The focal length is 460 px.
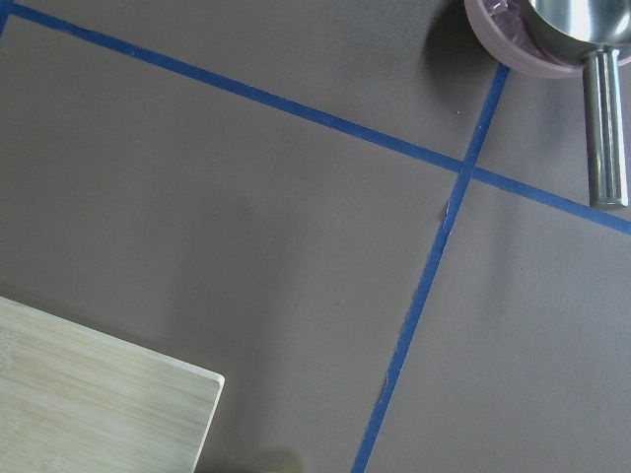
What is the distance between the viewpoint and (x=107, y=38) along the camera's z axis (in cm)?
37.4

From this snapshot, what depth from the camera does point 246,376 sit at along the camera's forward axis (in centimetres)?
37.3

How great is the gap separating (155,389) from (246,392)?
0.237 feet

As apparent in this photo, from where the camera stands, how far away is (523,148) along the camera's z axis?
37.4 cm

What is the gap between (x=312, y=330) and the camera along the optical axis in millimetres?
373

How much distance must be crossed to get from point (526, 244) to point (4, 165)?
43.4 cm

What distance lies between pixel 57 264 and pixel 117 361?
94 mm

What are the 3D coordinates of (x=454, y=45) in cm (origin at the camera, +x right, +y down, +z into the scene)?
(11.3, -15.5, 37.4)

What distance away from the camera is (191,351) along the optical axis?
1.224 feet

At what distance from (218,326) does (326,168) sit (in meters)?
0.158

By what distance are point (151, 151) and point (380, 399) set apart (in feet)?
0.908

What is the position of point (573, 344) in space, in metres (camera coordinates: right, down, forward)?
(0.211, 0.090, 0.374)

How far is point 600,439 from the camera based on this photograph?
0.374m

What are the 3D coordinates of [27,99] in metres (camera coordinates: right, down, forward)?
(-0.238, -0.112, 0.374)

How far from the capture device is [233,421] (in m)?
0.373

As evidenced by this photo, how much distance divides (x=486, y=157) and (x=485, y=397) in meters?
0.197

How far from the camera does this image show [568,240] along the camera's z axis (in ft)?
1.227

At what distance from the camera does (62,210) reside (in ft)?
1.225
